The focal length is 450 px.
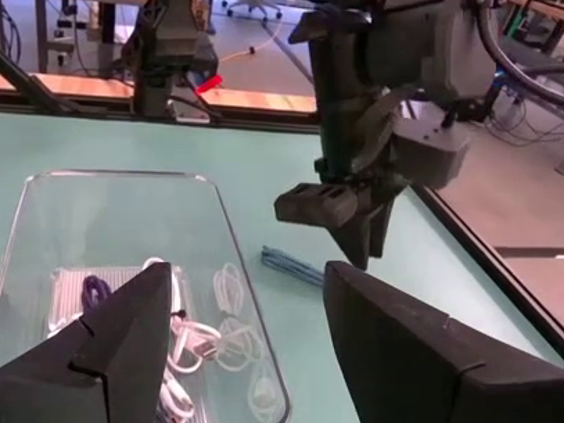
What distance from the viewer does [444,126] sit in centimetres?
34.6

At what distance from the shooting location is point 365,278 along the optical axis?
98 millimetres

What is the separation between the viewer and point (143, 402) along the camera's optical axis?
0.07m

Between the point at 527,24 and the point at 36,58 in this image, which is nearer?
the point at 36,58

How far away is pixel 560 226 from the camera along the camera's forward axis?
2.52 meters

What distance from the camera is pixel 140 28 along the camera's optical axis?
1.816ft

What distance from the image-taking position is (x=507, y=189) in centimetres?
273.3

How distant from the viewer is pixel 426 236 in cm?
57.2

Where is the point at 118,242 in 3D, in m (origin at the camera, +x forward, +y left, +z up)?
(0.398, 0.150, -0.028)

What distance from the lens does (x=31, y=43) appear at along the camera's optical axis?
225.9 centimetres

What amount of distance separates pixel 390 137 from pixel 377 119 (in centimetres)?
1.9

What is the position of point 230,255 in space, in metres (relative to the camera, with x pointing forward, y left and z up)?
(0.321, 0.038, -0.032)

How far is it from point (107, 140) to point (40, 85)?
0.404 ft

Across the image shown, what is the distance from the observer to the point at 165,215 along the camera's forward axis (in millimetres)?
398

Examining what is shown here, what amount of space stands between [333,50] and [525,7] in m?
3.77

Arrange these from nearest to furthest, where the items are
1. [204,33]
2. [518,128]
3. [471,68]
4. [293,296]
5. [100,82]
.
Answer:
[471,68]
[293,296]
[204,33]
[100,82]
[518,128]

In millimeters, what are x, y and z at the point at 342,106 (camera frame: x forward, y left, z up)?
(341, -43, 78)

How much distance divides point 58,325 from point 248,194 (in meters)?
0.28

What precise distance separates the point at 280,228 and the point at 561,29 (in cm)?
392.0

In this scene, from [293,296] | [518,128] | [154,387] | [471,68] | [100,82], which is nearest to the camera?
[154,387]

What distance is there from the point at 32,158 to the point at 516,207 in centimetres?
258.4

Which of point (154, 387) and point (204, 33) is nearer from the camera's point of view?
point (154, 387)
